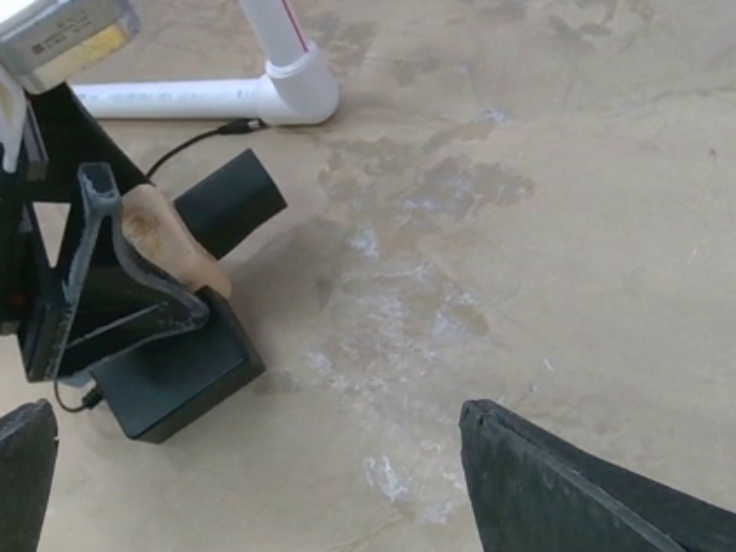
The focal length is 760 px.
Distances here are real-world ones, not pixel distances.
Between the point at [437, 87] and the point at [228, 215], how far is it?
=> around 16.2 centimetres
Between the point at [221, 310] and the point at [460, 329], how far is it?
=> around 11.3 centimetres
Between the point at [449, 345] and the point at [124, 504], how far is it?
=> around 17.5 centimetres
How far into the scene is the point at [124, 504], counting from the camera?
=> around 35.8 centimetres
